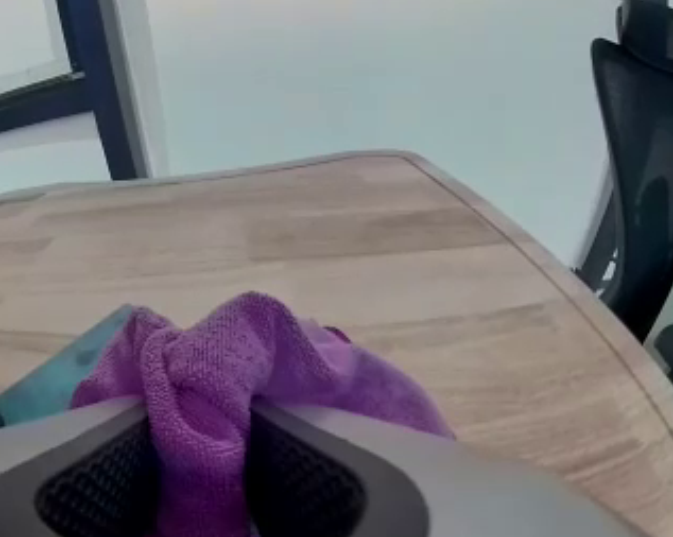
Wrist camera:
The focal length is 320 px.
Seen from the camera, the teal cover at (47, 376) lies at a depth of 11.0 cm.
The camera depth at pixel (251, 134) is 76.6 cm.
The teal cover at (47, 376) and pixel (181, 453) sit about 10.4 cm from each other.
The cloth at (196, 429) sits 7.7 cm from the camera.
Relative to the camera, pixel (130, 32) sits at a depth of 54.2 cm.
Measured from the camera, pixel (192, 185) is 39.5 cm away.
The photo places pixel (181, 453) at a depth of 7.2 cm.
